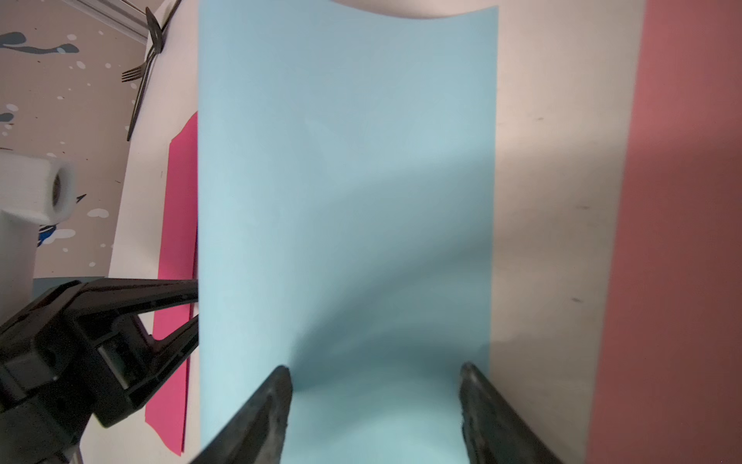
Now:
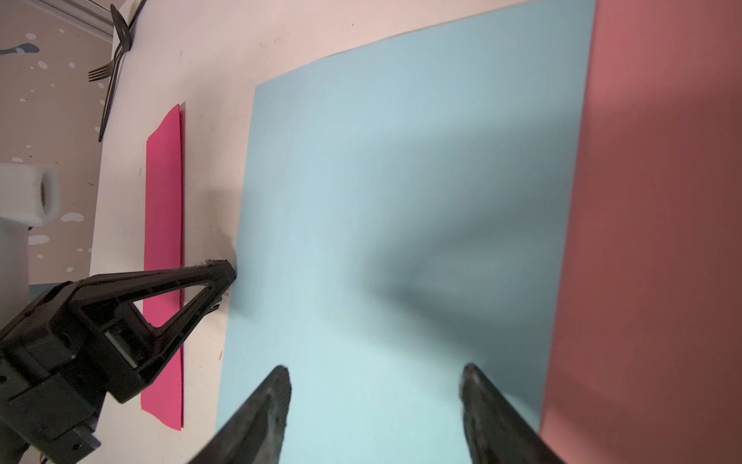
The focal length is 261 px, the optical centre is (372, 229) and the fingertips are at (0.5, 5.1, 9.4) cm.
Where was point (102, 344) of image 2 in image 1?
[93, 360]
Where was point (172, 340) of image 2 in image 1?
[170, 359]
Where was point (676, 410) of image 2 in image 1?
out of view
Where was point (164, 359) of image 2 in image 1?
[158, 380]
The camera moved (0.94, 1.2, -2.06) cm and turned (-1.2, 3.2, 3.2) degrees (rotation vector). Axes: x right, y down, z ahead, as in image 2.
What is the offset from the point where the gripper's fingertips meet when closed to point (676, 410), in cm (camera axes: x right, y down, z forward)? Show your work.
Match in image 1: out of view, so can't triangulate
Estimated depth ≈ 7.7 cm
Right of the camera ≈ 9.0 cm
Down from the camera ≈ 5.0 cm
Offset = (right, down, depth) - fingertips = (9.0, 5.0, 7.7) - (0.5, 5.1, 9.4) = (8.5, -0.1, -1.7) cm
Between the fingers? no
